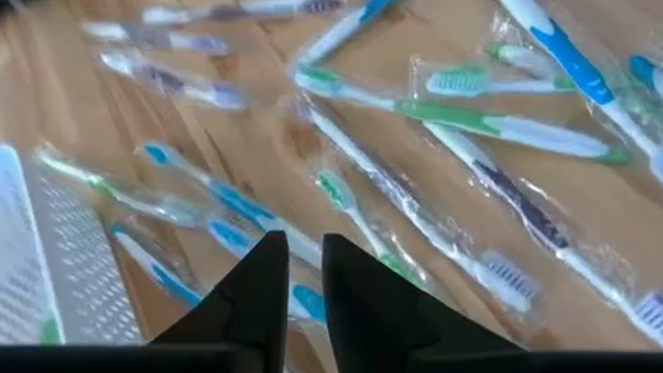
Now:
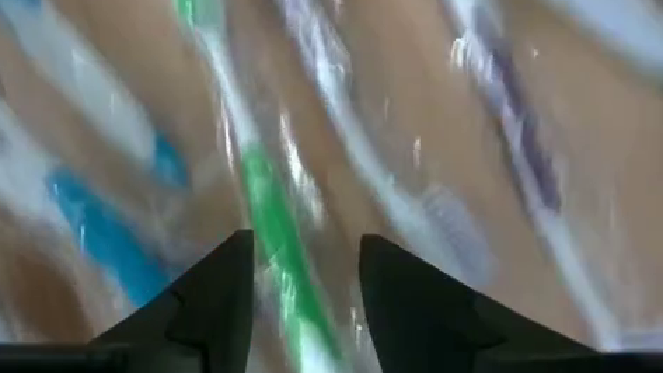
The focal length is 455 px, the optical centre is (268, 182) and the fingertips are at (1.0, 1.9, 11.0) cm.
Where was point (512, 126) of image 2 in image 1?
[515, 204]
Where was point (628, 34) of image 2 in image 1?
[561, 147]
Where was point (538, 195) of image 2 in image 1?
[551, 241]
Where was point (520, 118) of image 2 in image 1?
[521, 202]
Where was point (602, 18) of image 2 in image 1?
[542, 144]
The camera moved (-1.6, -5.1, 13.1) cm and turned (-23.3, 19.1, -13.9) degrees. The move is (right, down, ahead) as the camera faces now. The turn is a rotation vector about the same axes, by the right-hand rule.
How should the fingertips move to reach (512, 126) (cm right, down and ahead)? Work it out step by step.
Match in image 1: (515, 204)
Lens distortion: small
With the camera's turn undone = (515, 204) rotated by (23.3, -19.1, 13.9) degrees = (359, 59)
Parallax in x = 359 - 512 = -153 px
Pixels from centre = 359 - 268 = 91 px
Depth = (focal length * move right - pixels from centre * move ahead) / parallax = (455 * (-1.6) - 91 * 13.1) / (-153) = (-728 - 1192.1) / (-153) = -1920.1 / (-153) = 12.5 cm
Right of the camera = (x - centre x) * depth / focal length = (512 - 268) * 12.5 / 455 = 6.7 cm
Down from the camera = (y - centre y) * depth / focal length = (126 - 182) * 12.5 / 455 = -1.5 cm
From the fingertips = (right, down, depth) - fingertips = (6.7, -1.5, 12.5) - (1.0, 1.9, 11.0) = (5.7, -3.4, 1.5) cm
Would the fingertips close on that exact spot? no
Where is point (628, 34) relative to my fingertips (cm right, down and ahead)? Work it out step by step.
Match in image 1: (561, 147)
Lens distortion: small
With the camera's turn undone = (561, 147) rotated by (23.3, -19.1, 13.9) degrees = (415, 18)
Parallax in x = 415 - 628 = -213 px
Pixels from centre = 415 - 268 = 147 px
Depth = (focal length * move right - pixels from centre * move ahead) / parallax = (455 * (-1.6) - 147 * 13.1) / (-213) = (-728 - 1925.7) / (-213) = -2653.7 / (-213) = 12.5 cm
Right of the camera = (x - centre x) * depth / focal length = (628 - 268) * 12.5 / 455 = 9.9 cm
Down from the camera = (y - centre y) * depth / focal length = (34 - 182) * 12.5 / 455 = -4.1 cm
From the fingertips = (right, down, depth) - fingertips = (9.9, -4.1, 12.5) - (1.0, 1.9, 11.0) = (8.9, -6.0, 1.5) cm
Would the fingertips close on that exact spot? no
